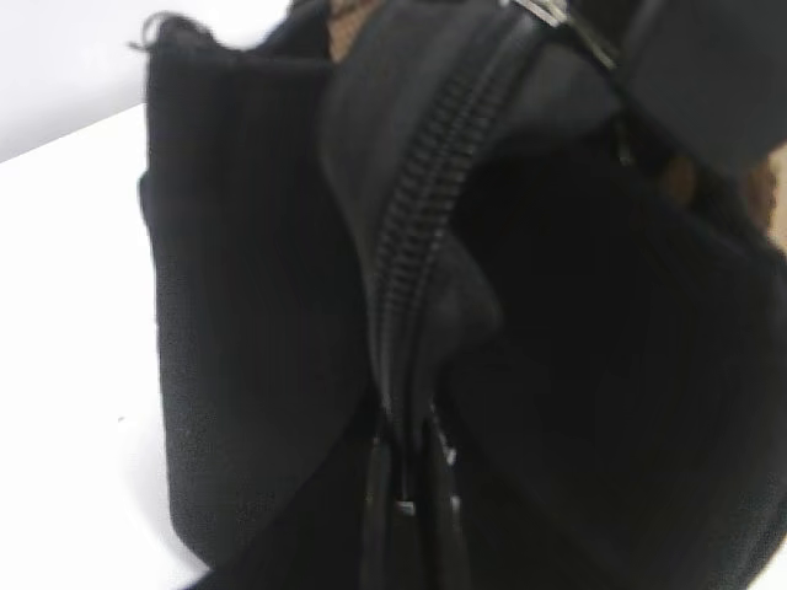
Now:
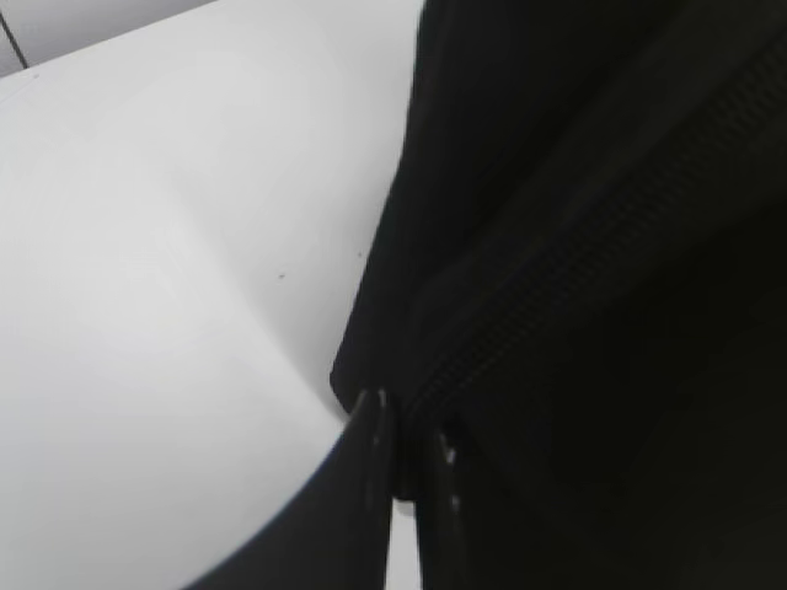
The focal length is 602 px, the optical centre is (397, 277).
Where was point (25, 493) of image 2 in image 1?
out of view
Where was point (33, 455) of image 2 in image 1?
out of view
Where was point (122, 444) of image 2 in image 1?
out of view
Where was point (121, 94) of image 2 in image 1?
out of view
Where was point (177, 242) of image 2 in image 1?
out of view
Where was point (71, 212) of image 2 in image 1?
out of view
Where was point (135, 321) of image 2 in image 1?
out of view
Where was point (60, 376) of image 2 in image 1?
out of view
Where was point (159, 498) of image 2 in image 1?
out of view
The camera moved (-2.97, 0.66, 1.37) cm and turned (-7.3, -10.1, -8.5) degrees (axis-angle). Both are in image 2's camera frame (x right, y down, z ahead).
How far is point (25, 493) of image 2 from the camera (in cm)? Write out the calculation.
In image 1: out of view, so can't triangulate
Depth by eye ≈ 16.7 cm
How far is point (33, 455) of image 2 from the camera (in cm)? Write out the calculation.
In image 1: out of view, so can't triangulate
Depth by eye ≈ 17.2 cm
